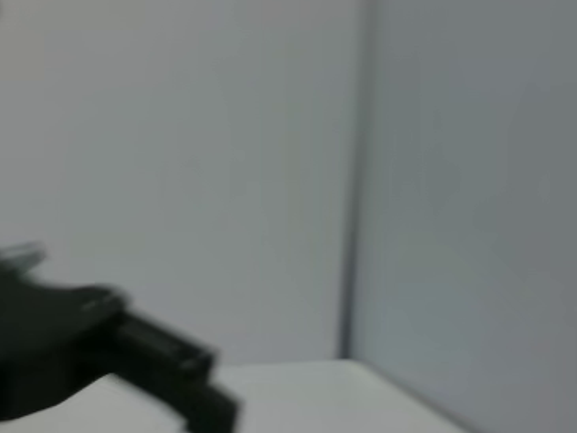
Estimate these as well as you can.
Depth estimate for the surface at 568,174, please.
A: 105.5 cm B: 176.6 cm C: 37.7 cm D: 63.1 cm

D: 63.1 cm

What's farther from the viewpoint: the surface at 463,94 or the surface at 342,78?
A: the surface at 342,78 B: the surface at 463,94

A: the surface at 342,78

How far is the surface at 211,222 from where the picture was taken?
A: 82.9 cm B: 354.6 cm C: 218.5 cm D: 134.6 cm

A: 82.9 cm

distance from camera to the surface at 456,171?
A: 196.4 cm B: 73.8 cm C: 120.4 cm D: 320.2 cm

B: 73.8 cm

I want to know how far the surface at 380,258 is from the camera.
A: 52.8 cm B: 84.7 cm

B: 84.7 cm

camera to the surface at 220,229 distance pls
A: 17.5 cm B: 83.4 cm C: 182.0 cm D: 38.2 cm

B: 83.4 cm

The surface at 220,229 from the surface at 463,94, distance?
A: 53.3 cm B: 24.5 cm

B: 24.5 cm

